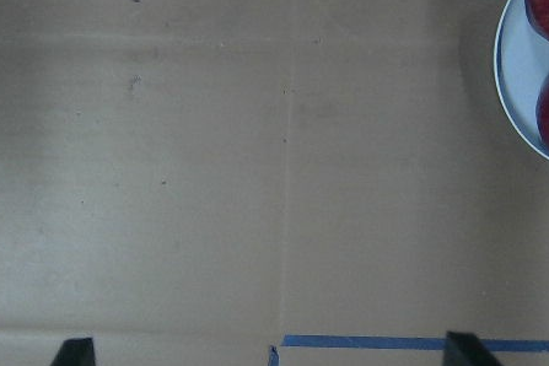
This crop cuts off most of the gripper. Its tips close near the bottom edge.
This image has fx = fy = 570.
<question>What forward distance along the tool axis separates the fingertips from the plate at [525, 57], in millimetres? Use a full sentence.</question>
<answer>The remaining forward travel before the fingers are even with the plate at [525, 57] is 276 millimetres.</answer>
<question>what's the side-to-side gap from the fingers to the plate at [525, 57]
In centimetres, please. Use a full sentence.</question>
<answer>To line the gripper up with the plate at [525, 57], it needs to move 21.4 centimetres right.</answer>
